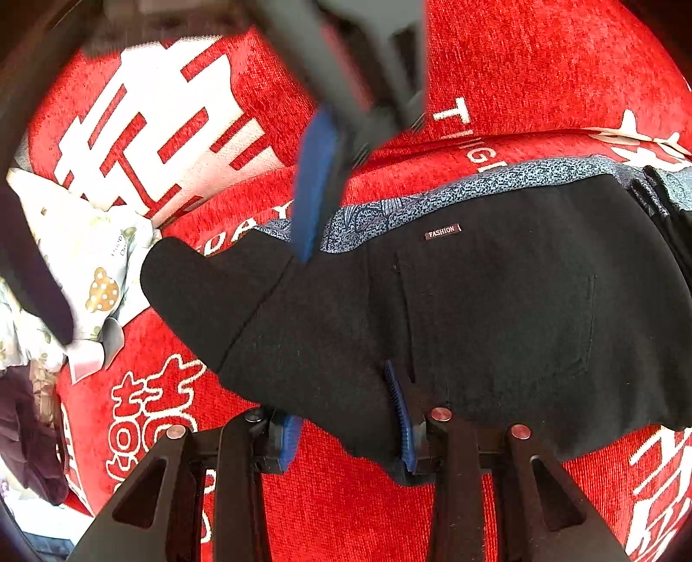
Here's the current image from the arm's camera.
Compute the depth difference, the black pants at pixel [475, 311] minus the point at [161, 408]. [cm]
-3.3 cm.

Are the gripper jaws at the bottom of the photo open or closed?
They are open, with a gap between the two blue-padded fingers.

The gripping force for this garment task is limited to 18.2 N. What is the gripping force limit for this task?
The gripping force limit is 18.2 N.

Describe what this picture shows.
Black gripper fingers with blue pads are positioned around a black garment lying on red fabric with white lettering and patterns, with other clothes off to the left.

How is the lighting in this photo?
Bright, with some washed-out areas

